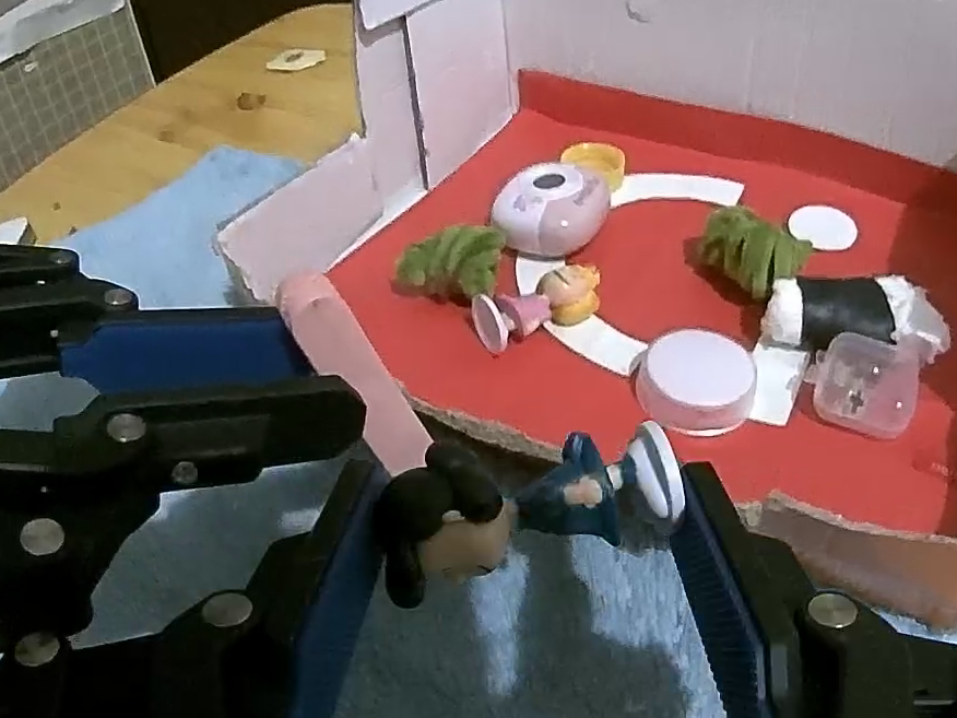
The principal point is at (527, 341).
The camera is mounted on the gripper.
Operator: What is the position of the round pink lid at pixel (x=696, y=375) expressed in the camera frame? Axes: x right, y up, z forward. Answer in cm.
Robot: (5.5, -2.2, 21.0)
